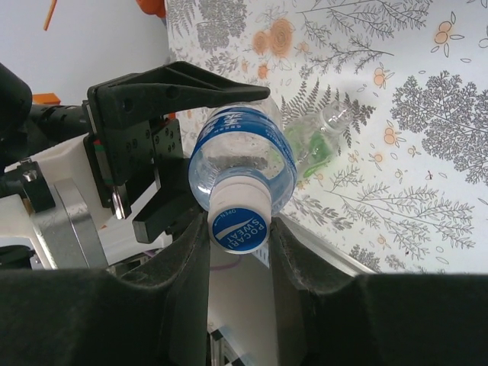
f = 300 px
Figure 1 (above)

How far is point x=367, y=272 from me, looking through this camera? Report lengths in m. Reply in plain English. Point x=367, y=272 is at a depth of 0.369 m.
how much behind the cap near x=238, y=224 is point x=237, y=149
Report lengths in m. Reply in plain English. The depth offset of point x=237, y=149 relative to the cap near x=238, y=224 is 0.030 m.
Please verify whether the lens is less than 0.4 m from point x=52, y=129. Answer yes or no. Yes.
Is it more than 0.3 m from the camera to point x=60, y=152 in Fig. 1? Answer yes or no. No.
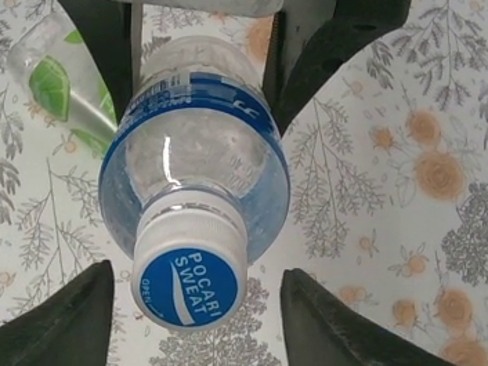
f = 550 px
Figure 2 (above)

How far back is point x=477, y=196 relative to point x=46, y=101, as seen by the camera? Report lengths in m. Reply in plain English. Subtracting the depth of point x=46, y=101 from that of point x=477, y=196 gives 0.086 m.
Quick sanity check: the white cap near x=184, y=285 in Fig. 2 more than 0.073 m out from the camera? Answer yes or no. Yes.
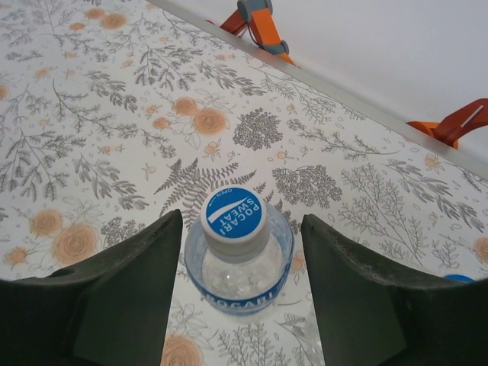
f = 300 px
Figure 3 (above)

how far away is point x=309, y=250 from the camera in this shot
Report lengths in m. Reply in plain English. Point x=309, y=250 sits 0.134 m from the camera.
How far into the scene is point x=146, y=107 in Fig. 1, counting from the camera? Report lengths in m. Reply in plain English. From where the picture was taken, point x=146, y=107 in Fig. 1 is about 0.177 m away.
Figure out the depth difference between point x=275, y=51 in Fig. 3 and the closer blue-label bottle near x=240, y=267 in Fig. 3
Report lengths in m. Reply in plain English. Depth-wise, point x=275, y=51 in Fig. 3 exceeds the blue-label bottle near x=240, y=267 in Fig. 3 by 0.301 m.
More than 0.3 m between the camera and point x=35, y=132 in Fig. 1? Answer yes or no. No.
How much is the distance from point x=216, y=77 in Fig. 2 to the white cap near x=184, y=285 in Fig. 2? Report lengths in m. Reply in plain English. Going straight from point x=216, y=77 in Fig. 2 to the white cap near x=184, y=285 in Fig. 2 covers 0.089 m.
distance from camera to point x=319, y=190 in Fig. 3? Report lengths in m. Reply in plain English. In camera coordinates, point x=319, y=190 in Fig. 3 has a depth of 0.316 m.
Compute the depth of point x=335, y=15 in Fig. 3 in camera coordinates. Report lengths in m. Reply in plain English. Point x=335, y=15 in Fig. 3 is at a depth of 0.351 m.
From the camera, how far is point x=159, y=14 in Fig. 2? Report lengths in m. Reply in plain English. The depth at point x=159, y=14 in Fig. 2 is 0.453 m.
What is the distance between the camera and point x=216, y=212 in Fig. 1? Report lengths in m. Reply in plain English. The distance between the lens and point x=216, y=212 in Fig. 1 is 0.131 m.
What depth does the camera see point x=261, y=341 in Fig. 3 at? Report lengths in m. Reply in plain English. The camera is separated from point x=261, y=341 in Fig. 3 by 0.246 m.
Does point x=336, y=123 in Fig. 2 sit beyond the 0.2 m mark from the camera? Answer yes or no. Yes.
